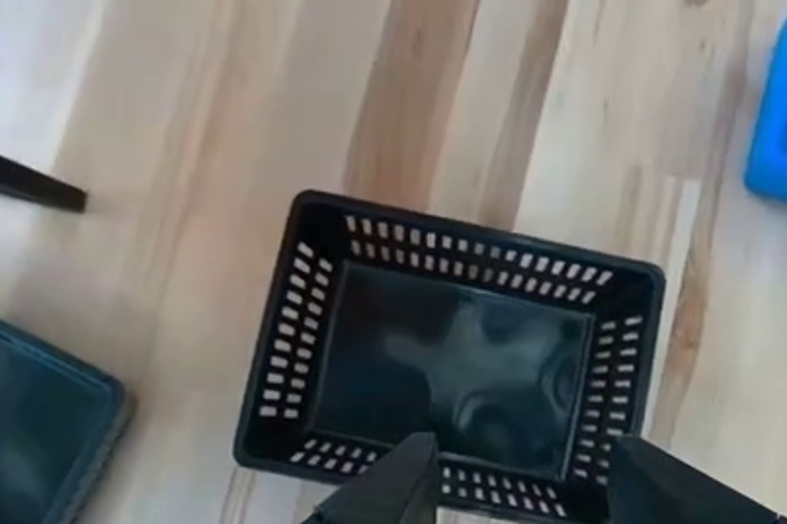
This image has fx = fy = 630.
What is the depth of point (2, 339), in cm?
29.5
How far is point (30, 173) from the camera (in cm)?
26.5
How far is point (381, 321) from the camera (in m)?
0.308
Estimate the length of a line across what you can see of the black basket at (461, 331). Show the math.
Real span ≈ 15.8 cm
Opposite edges: (261, 324), (643, 406)
Span in the image = sqrt((643 - 261)^2 + (406 - 324)^2) = 391 px
